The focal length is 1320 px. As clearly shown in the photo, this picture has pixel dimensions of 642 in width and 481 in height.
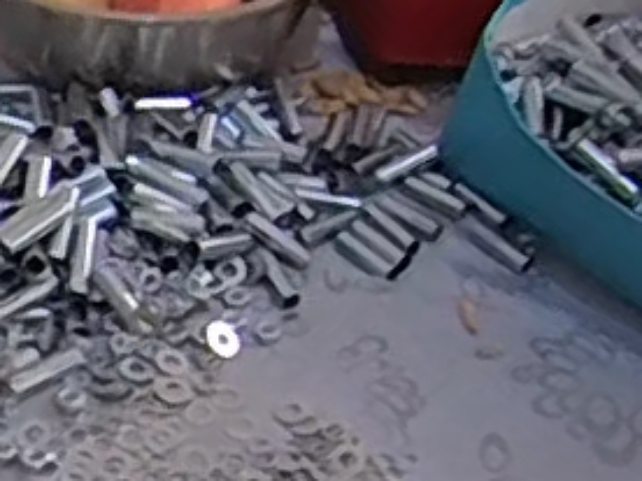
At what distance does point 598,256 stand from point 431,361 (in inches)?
4.10

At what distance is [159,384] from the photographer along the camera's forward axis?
0.624 m

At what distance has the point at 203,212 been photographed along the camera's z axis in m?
0.690

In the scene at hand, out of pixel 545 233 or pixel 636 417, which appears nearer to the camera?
pixel 636 417

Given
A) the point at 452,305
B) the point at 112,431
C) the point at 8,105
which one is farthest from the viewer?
the point at 8,105

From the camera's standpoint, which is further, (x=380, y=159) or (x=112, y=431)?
(x=380, y=159)

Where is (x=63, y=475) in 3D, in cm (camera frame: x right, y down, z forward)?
(-11.3, 10.4, 57.5)

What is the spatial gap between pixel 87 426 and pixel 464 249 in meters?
0.241

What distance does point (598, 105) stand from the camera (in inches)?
26.81

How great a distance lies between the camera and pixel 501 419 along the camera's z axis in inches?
24.81

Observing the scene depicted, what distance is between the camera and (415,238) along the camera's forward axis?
0.725 meters

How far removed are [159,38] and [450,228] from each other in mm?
195

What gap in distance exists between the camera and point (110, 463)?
0.586 m

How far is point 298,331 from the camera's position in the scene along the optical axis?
0.666 metres

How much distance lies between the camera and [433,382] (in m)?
0.646

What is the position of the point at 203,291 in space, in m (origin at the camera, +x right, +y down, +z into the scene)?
(-0.059, 0.026, 0.666)

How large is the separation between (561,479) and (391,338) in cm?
11.6

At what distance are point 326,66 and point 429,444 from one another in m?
0.321

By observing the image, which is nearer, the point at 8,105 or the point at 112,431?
the point at 112,431

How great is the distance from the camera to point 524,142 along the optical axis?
2.239ft

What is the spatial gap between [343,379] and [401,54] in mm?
281

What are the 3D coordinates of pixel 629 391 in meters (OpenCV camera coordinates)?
(0.153, 0.075, 0.651)

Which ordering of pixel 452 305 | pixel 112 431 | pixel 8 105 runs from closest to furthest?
1. pixel 112 431
2. pixel 452 305
3. pixel 8 105
